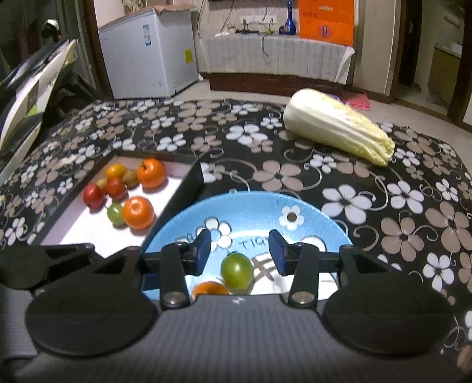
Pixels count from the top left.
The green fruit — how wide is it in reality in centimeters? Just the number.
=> 2.9
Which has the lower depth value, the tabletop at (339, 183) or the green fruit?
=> green fruit
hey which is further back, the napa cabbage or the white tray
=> napa cabbage
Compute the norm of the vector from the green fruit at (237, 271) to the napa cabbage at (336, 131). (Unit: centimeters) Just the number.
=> 26.8
